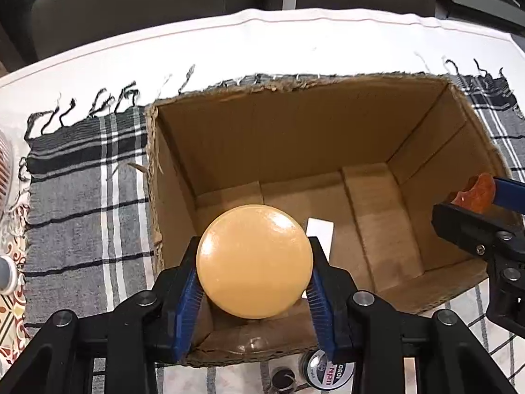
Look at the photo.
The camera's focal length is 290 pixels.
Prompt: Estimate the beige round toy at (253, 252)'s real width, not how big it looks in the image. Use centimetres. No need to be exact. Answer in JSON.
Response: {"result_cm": 4}

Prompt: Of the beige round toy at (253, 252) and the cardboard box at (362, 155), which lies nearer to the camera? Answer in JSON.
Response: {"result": "beige round toy"}

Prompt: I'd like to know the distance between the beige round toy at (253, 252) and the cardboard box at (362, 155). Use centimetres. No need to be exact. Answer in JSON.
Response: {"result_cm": 22}

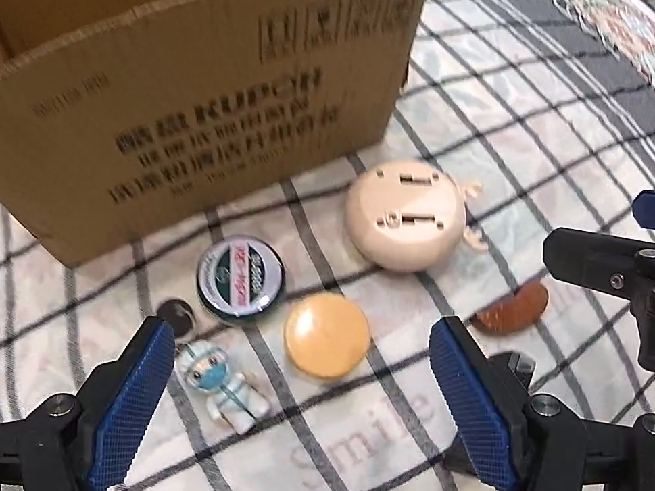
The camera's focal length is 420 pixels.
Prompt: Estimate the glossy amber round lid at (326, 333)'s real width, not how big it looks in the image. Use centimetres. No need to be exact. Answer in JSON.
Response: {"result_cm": 4}

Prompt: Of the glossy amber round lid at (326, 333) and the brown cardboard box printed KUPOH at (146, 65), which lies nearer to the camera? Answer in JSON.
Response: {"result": "brown cardboard box printed KUPOH"}

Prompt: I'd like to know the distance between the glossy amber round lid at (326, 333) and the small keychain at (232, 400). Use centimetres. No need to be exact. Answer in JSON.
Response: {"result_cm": 6}

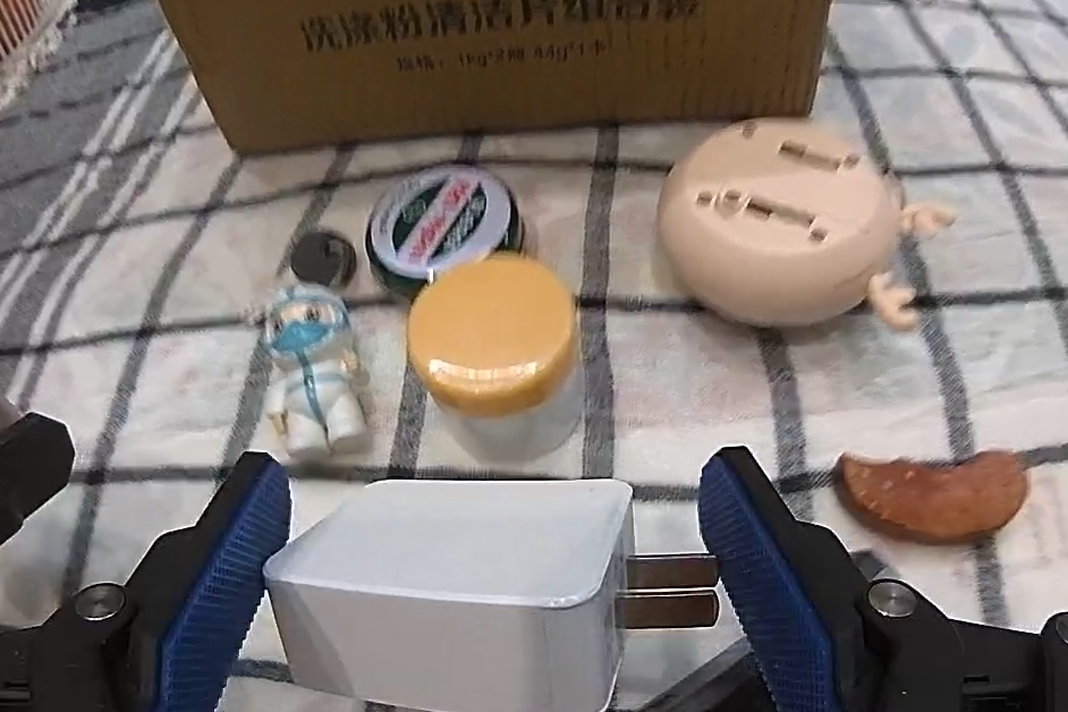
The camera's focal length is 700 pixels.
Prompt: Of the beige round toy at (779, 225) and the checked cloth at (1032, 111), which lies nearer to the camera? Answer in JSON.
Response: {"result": "beige round toy"}

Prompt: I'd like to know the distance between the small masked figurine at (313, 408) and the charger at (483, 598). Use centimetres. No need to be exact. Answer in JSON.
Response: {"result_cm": 11}

